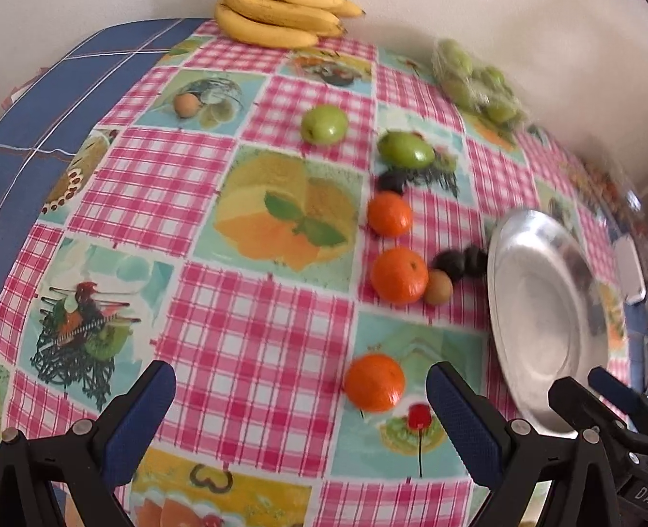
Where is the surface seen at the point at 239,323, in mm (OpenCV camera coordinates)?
(-54, 39, 183)

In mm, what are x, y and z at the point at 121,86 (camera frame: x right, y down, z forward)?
(-247, -229, 260)

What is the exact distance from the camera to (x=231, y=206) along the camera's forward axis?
21.8 cm

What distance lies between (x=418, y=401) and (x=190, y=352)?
15.8 cm

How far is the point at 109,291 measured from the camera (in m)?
0.17

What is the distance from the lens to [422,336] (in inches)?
8.14

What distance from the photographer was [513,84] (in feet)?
1.28

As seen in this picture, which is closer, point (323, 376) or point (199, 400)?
point (199, 400)

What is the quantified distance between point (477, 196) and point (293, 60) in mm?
284

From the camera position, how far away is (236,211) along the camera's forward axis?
217 mm

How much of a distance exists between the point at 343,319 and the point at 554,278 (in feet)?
0.88

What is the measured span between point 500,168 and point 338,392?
0.33 metres

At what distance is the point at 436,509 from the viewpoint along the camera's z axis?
0.15 meters

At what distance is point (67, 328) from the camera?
0.15m

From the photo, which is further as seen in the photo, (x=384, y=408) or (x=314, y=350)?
(x=314, y=350)

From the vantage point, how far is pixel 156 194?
209 millimetres

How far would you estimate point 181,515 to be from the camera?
119mm

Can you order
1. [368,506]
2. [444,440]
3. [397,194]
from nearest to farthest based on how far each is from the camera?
[368,506] → [444,440] → [397,194]

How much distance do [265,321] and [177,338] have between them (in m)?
0.06

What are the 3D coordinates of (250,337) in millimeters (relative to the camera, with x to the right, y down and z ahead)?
(-46, 47, 181)

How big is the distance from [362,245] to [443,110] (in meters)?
0.26

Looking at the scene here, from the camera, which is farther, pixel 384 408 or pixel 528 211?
pixel 528 211

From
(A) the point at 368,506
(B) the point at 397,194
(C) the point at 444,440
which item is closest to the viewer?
(A) the point at 368,506
